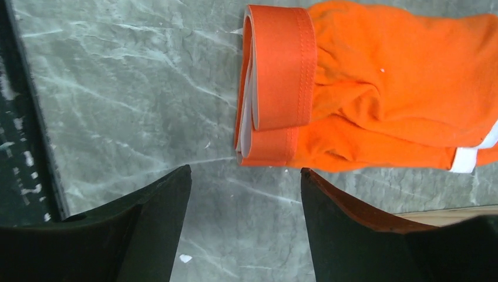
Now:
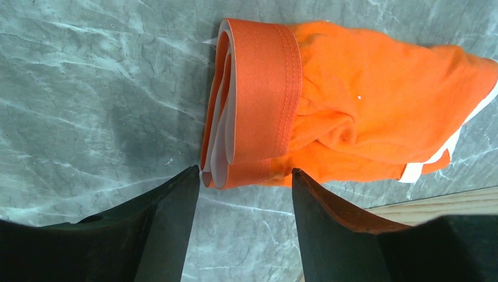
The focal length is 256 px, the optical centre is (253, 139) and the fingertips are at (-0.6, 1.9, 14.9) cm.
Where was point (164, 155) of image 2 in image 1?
[203, 138]
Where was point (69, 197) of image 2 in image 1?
[126, 176]
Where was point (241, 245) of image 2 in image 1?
[281, 243]
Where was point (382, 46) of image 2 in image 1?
[400, 19]
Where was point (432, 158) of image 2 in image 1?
[486, 141]
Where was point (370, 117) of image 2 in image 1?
[398, 91]
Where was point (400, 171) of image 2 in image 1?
[450, 159]
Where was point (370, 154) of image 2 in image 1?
[405, 133]
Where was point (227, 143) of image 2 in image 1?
[254, 112]
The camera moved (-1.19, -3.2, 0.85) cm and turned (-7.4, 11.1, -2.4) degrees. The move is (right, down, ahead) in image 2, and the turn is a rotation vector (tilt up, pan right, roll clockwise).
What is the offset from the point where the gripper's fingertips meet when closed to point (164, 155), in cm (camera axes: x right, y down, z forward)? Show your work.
In image 1: (203, 138)
Lens distortion: small
With the camera's turn undone = (203, 138) rotated by (7.4, -11.1, 2.4) degrees = (149, 100)
Disparity in y = 100 - 155 = -55 px
Pixels from centre = 100 - 139 = -39 px
Depth = (focal length × move down - pixels from centre × move ahead) / disparity = (256 × (-3.2) - (-39) × 0.85) / (-55) = (-819.2 - (-33.15)) / (-55) = -786.05 / (-55) = 14.3 cm
Right of the camera = (x - centre x) × depth / focal length = (164 - 253) × 14.3 / 256 = -5.0 cm
Down from the camera = (y - centre y) × depth / focal length = (155 - 139) × 14.3 / 256 = 0.9 cm
Offset = (right, down, depth) - fingertips = (-5.0, 0.9, 14.3) - (-0.6, 1.9, 14.9) = (-4.4, -1.0, -0.6) cm
Would closing now pinch that exact spot? maybe
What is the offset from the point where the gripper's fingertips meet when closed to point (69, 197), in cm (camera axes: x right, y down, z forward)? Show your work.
In image 1: (126, 176)
Lens distortion: small
With the camera's turn undone = (126, 176) rotated by (7.4, -11.1, 2.4) degrees = (57, 138)
Disparity in y = 138 - 197 = -59 px
Pixels from centre = 138 - 139 = -1 px
Depth = (focal length × move down - pixels from centre × move ahead) / disparity = (256 × (-3.2) - (-1) × 0.85) / (-59) = (-819.2 - (-0.85)) / (-59) = -818.35 / (-59) = 13.9 cm
Right of the camera = (x - centre x) × depth / focal length = (69 - 253) × 13.9 / 256 = -10.0 cm
Down from the camera = (y - centre y) × depth / focal length = (197 - 139) × 13.9 / 256 = 3.1 cm
Offset = (right, down, depth) - fingertips = (-10.0, 3.1, 13.9) - (-0.6, 1.9, 14.9) = (-9.4, 1.2, -1.0) cm
Would closing now pinch that exact spot? no
